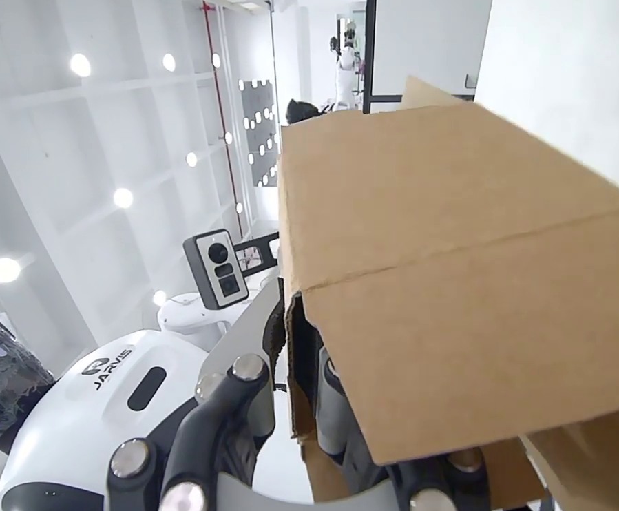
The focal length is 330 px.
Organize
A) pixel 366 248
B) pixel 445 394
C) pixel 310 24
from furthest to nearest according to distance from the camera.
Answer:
pixel 310 24
pixel 366 248
pixel 445 394

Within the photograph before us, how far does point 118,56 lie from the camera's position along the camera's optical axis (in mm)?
5251

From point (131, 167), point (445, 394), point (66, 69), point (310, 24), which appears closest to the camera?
point (445, 394)

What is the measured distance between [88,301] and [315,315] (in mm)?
4969

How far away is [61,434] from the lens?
0.35 metres

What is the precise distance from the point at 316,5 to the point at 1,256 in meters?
6.33

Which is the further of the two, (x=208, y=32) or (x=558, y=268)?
(x=208, y=32)

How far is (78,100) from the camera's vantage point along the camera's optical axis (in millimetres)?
4637

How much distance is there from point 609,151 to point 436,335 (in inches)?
12.45

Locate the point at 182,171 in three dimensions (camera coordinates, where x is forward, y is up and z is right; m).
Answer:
(6.704, 1.607, -2.529)

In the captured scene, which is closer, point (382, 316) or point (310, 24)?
point (382, 316)

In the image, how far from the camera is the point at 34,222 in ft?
11.93

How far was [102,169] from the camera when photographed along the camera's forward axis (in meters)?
4.89

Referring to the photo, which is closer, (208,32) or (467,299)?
(467,299)

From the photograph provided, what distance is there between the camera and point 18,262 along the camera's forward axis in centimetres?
354.5

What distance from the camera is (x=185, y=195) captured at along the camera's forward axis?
21.935 ft

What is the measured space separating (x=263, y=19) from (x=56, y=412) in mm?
7917

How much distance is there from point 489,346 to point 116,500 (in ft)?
0.26

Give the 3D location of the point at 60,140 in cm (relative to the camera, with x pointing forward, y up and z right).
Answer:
(432.3, 147.0, -319.7)

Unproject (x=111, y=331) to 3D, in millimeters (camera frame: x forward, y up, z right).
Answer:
(4505, -1063, -2757)

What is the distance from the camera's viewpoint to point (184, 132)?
22.324 ft

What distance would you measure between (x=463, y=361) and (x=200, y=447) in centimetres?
5.5

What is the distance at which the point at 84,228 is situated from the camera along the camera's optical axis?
14.343ft
